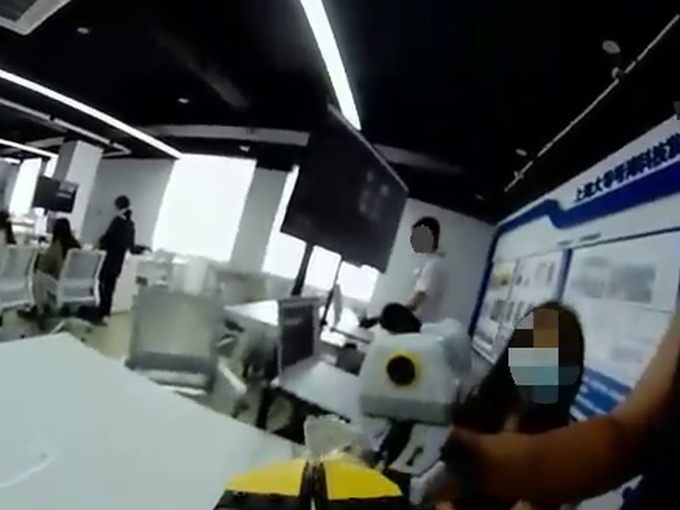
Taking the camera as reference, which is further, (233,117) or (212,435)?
(233,117)

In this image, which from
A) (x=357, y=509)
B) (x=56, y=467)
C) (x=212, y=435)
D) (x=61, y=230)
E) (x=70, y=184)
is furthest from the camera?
(x=70, y=184)

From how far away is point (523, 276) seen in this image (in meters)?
2.90

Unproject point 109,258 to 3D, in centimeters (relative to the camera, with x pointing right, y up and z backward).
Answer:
(-239.7, 5.8, -286.8)

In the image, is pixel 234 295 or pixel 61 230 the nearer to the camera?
pixel 61 230

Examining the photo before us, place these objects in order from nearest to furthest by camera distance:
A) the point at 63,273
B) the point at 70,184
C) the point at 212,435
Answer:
the point at 212,435
the point at 63,273
the point at 70,184

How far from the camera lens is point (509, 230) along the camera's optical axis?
148.57 inches

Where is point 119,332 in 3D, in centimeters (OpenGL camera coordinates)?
(-231.6, -74.4, -284.0)

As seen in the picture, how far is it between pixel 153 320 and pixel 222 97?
2940 millimetres

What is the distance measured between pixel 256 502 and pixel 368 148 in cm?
99.3

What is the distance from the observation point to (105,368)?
2.560ft

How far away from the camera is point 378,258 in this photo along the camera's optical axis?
1184mm

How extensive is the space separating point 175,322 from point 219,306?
245mm

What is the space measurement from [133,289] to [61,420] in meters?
3.98

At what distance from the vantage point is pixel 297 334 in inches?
38.71

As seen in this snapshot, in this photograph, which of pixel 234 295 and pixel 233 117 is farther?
pixel 233 117

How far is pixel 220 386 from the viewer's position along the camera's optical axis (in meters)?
1.40

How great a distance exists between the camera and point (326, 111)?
2.557ft

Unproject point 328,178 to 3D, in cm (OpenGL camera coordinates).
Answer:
(-2.8, 19.8, -83.8)

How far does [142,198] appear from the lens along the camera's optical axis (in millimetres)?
5157

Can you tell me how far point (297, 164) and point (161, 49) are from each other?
2.90m

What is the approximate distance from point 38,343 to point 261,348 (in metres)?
1.61

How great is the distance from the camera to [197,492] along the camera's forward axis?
0.45 meters
